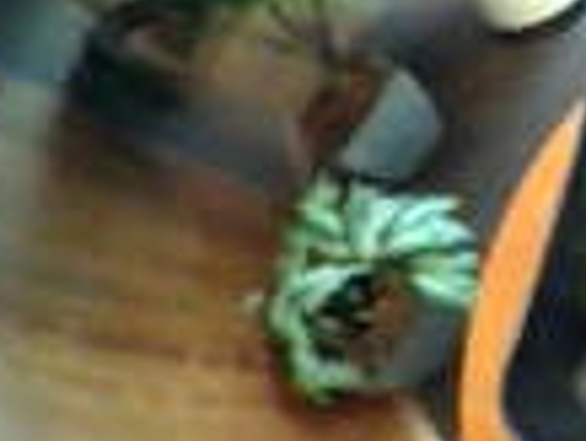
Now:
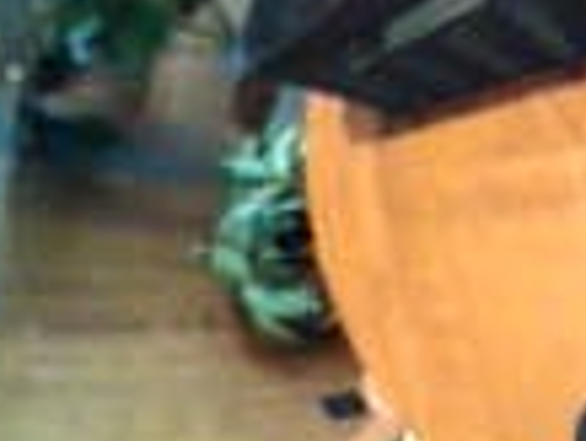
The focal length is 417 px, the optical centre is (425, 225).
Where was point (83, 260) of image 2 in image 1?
[123, 261]
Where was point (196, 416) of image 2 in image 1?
out of view
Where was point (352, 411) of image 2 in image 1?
out of view
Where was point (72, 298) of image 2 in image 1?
[110, 308]
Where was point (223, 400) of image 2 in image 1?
out of view
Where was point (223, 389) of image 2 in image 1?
out of view
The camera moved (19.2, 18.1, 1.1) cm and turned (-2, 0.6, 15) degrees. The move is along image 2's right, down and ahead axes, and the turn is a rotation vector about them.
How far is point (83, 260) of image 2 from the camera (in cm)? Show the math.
Same point in image 1: (123, 261)
Lens distortion: too large to triangulate
Depth ~ 100.3 cm
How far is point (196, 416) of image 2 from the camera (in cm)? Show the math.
Same point in image 1: out of view, so can't triangulate
Depth ~ 72.9 cm
